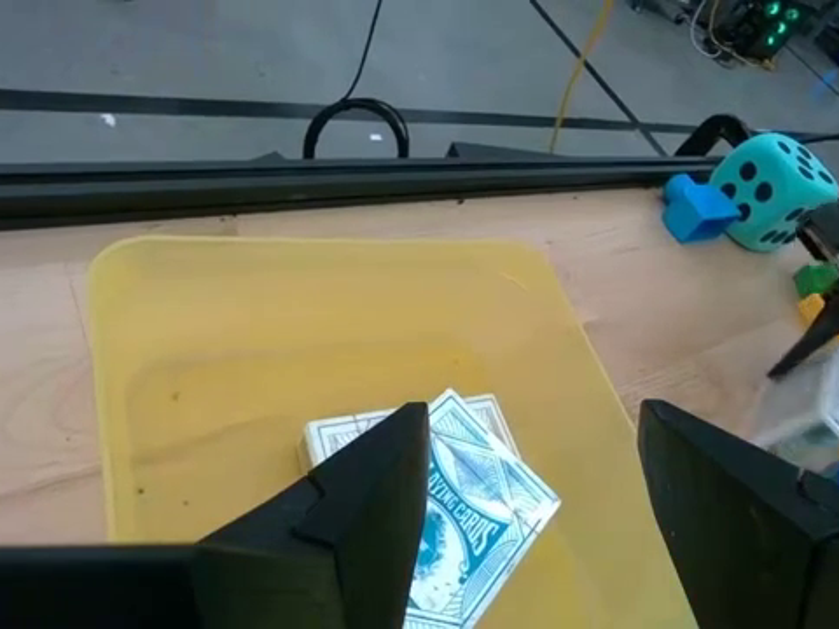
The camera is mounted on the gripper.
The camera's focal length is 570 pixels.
[request] does the gripper need to shift left to line up with the yellow tray seen at (264, 299)
[reply] yes
[request] The yellow tray seen at (264, 299): still ahead of the fingertips after they advance 84 mm in the direction they face?
[reply] yes
